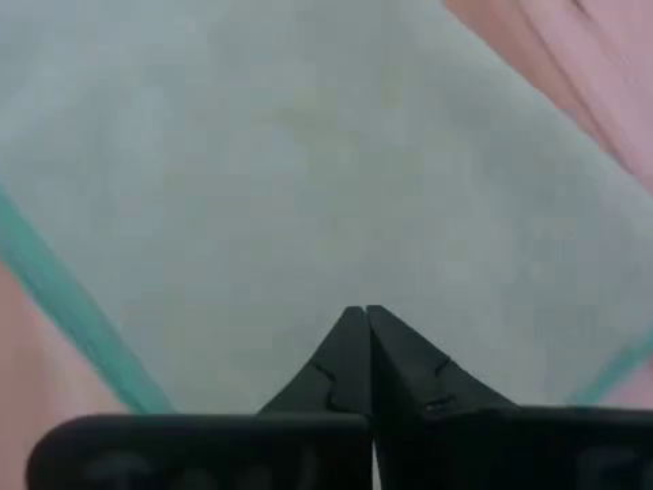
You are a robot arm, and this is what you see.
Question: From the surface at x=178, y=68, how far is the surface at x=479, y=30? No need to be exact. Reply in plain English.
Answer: Approximately 5 inches.

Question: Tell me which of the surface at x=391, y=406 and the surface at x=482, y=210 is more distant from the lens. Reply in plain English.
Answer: The more distant is the surface at x=482, y=210.

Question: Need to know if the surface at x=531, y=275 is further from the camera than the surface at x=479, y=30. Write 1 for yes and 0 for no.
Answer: 0

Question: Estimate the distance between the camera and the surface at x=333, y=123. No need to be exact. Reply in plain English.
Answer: Roughly 7 inches from the viewpoint.

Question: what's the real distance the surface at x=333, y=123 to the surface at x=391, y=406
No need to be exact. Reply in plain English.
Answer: About 5 inches.

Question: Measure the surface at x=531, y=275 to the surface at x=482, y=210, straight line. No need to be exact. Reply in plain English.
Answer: Looks like 1 inch.

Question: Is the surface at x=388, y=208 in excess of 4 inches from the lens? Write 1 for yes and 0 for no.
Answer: 1

